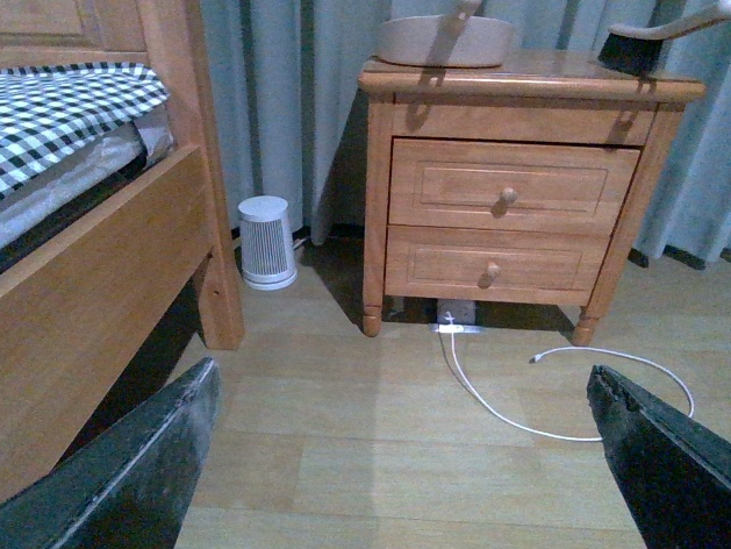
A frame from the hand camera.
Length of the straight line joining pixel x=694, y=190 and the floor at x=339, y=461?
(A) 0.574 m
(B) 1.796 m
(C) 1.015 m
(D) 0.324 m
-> C
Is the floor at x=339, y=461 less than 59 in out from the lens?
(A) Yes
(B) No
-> A
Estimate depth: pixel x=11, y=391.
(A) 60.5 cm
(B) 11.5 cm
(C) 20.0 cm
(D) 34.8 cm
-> D
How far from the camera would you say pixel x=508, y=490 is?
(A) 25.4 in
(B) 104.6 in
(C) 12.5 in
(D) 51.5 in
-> A
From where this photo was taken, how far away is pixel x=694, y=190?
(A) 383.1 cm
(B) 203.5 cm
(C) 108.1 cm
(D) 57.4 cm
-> C
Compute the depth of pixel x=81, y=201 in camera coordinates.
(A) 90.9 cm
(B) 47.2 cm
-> B
